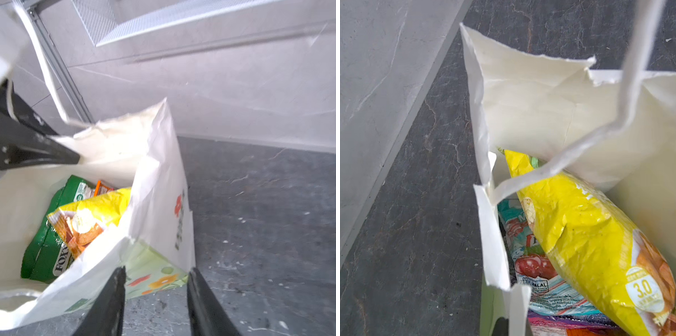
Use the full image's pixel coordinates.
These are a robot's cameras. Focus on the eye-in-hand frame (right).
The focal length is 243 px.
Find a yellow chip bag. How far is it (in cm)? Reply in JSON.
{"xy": [590, 244], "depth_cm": 12.8}
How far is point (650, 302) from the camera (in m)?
0.112
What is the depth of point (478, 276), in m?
0.350
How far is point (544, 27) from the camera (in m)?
0.434
